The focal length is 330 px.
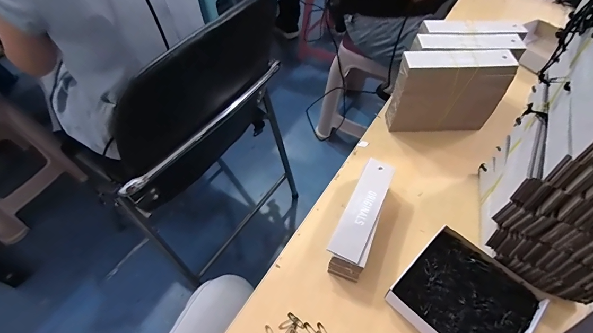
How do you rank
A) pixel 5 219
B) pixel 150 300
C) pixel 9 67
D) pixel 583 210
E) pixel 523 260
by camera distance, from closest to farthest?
pixel 583 210, pixel 523 260, pixel 150 300, pixel 5 219, pixel 9 67

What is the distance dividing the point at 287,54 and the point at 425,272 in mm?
1629

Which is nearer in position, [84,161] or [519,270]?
[519,270]

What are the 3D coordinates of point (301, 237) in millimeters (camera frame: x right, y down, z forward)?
(5, 78, 358)

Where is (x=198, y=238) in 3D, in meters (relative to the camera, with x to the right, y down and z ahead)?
(-0.345, 0.252, 1.152)

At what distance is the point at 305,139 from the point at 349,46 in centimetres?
46.0

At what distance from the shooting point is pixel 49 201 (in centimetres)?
119.4

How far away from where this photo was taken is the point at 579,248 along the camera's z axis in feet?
0.85

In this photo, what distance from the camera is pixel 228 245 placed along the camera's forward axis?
1.00m

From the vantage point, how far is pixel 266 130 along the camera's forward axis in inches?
54.81

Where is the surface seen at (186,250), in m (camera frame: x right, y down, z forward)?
(-0.373, 0.285, 1.112)

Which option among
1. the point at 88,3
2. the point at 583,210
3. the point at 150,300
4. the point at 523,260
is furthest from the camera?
the point at 150,300

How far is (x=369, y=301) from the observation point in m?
0.32

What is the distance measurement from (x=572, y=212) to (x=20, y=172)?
6.185ft

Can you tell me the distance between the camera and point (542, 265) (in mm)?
295

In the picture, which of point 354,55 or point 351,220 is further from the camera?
point 354,55

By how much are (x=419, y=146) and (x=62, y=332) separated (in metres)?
1.16

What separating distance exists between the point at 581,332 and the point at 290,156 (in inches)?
46.56

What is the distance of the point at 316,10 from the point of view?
4.866ft

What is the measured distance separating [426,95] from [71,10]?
54.8 cm

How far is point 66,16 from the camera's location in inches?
20.43

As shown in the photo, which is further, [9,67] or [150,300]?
[9,67]

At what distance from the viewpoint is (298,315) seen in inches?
12.25
